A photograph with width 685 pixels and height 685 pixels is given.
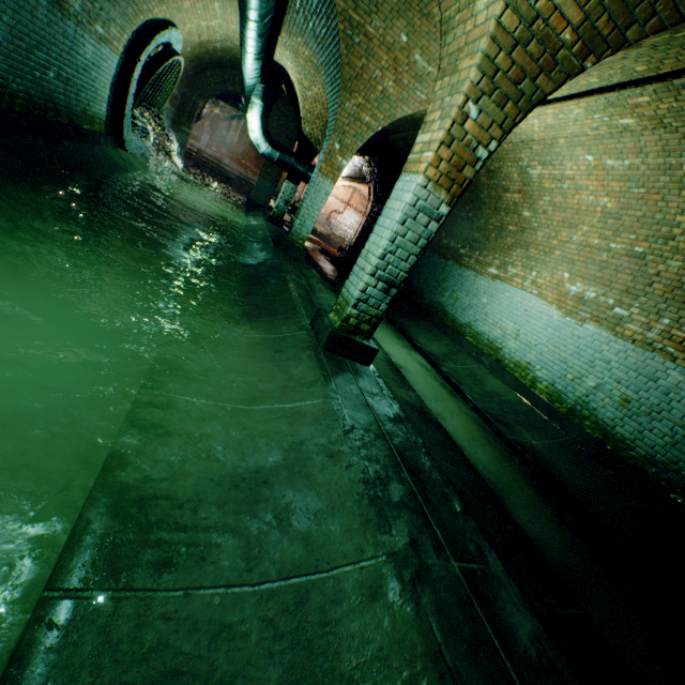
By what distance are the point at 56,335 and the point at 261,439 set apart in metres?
1.70

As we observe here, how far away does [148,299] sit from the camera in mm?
3654

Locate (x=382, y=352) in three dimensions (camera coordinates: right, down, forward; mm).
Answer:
(697, 177, 5949)

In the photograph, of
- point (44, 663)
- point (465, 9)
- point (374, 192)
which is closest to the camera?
point (44, 663)

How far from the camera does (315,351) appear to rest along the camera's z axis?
3373 millimetres

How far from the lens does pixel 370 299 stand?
3525 millimetres

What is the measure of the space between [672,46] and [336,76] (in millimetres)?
5177

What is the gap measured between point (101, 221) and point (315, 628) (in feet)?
19.1

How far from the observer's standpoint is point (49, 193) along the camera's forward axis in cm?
454

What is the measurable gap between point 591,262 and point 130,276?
25.3ft

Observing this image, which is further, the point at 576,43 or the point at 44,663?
the point at 576,43

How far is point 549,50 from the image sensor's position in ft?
8.83

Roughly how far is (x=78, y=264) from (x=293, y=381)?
2.66 metres

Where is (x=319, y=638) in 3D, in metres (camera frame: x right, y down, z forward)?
(-0.09, 1.13, 1.30)

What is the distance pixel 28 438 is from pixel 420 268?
38.0ft

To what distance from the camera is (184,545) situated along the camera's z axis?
58.9 inches

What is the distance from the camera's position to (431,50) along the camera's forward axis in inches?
224

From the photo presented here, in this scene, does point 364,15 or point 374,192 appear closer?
point 364,15

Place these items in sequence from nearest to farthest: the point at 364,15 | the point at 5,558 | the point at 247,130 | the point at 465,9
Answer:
1. the point at 5,558
2. the point at 465,9
3. the point at 364,15
4. the point at 247,130

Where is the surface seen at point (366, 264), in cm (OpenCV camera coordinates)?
(24, -79, 347)

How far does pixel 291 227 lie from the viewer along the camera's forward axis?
793 centimetres

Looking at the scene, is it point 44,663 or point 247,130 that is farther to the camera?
point 247,130

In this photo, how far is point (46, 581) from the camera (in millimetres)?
1289
